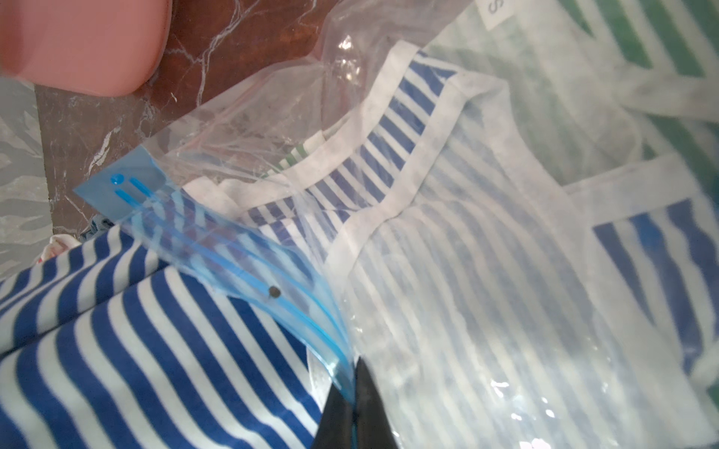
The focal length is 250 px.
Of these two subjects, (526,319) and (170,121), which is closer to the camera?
(526,319)

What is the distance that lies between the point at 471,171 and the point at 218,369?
152 mm

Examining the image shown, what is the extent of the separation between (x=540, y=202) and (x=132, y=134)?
0.38 meters

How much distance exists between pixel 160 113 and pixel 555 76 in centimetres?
31.8

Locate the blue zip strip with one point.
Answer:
(217, 249)

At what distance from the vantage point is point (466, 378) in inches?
5.03

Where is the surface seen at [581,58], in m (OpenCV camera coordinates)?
(0.088, -0.060, 0.096)

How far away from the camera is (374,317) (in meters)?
0.14

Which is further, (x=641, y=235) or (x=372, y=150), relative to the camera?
(x=372, y=150)

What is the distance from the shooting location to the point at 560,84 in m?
0.10

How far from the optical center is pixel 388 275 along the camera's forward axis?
5.51 inches

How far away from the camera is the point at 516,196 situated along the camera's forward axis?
110mm

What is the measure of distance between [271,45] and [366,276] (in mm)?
166

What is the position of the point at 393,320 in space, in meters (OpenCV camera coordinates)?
(0.023, 0.050, 0.141)

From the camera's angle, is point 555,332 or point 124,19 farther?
point 124,19

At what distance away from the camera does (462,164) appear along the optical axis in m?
0.12

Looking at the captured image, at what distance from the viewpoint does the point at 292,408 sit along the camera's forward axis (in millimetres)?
127

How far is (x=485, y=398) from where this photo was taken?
124mm
